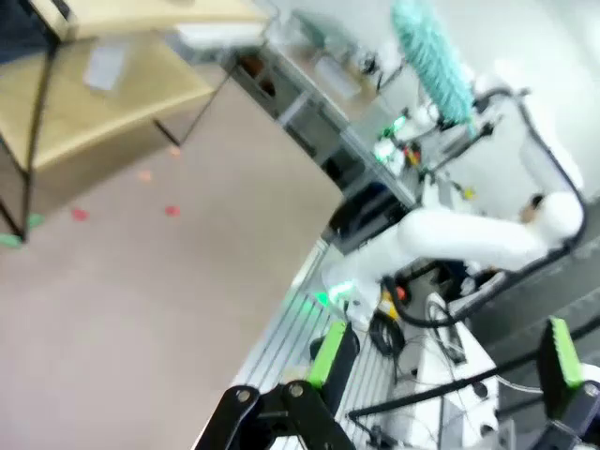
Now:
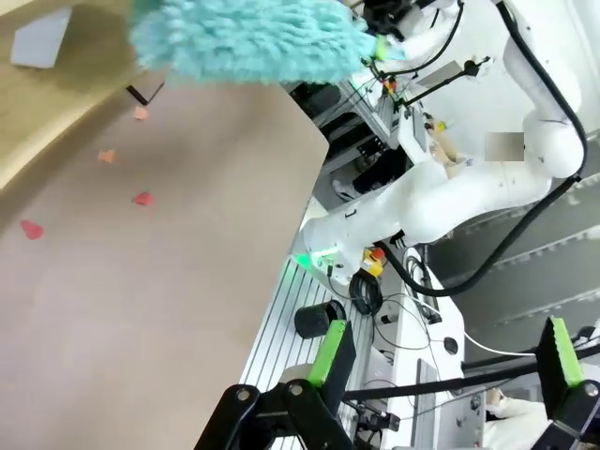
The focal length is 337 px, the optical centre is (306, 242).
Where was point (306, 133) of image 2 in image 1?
[320, 185]
